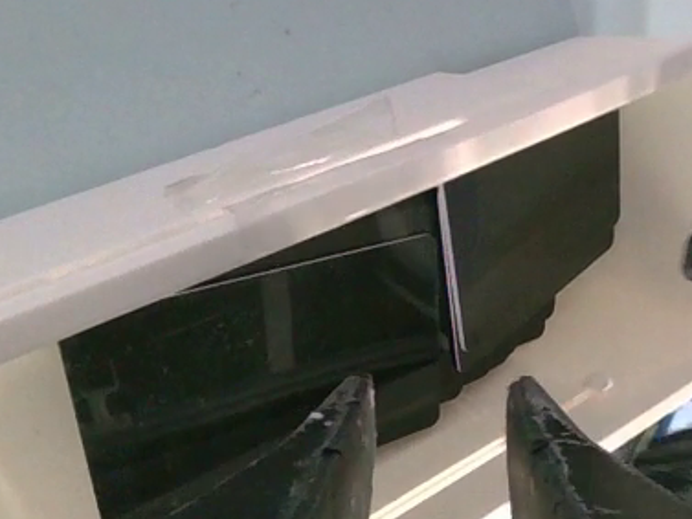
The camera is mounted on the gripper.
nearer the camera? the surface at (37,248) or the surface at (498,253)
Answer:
The surface at (37,248)
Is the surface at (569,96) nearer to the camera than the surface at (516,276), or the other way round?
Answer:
The surface at (569,96)
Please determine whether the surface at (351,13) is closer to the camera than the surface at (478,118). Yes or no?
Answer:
No
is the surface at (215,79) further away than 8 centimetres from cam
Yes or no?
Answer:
Yes
